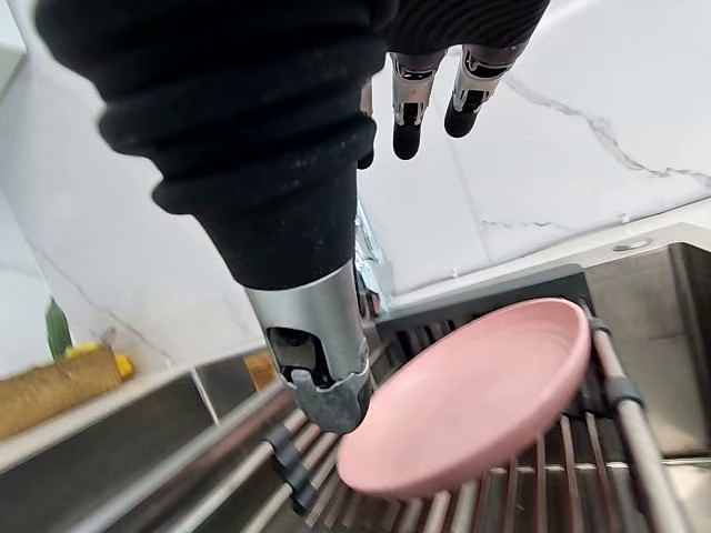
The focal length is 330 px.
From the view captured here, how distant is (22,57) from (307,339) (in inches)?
44.31

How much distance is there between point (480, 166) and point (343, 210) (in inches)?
16.31

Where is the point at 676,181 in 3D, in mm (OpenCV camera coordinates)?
(344, -102, 346)

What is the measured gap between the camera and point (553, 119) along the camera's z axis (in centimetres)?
38.2

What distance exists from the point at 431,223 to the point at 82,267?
0.778 meters

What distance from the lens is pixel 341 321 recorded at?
0.066 meters

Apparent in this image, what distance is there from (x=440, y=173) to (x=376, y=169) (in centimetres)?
8.7

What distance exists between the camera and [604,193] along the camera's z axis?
371 mm

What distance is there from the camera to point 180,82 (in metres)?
0.041

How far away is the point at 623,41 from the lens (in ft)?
1.145

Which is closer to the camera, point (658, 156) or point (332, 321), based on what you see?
point (332, 321)

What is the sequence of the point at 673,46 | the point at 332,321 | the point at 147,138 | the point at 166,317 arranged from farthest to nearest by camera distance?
the point at 166,317
the point at 673,46
the point at 332,321
the point at 147,138

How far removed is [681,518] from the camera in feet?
0.208

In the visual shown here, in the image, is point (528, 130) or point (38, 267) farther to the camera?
point (38, 267)

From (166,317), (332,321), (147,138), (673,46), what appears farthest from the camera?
(166,317)

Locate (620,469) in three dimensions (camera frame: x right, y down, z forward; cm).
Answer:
(13.5, 9.4, 16.3)

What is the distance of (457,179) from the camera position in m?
0.426

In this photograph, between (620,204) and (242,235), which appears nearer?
(242,235)

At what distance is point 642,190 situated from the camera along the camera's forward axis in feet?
1.173

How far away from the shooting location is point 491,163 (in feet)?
1.345

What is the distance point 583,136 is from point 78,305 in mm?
1005

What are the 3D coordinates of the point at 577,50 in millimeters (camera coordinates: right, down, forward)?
(254, -252, 366)

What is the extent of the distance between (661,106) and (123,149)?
0.493 meters
